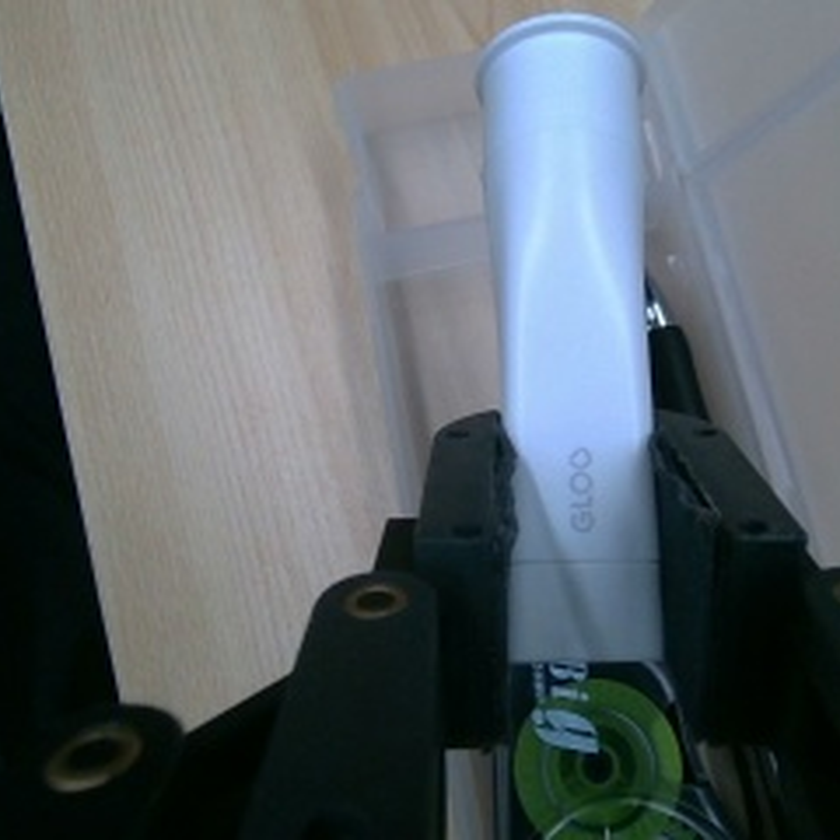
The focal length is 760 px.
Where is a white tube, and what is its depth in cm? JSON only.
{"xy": [558, 64], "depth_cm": 11.2}
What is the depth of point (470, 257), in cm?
18.1
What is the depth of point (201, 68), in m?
0.196
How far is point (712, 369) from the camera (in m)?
0.173
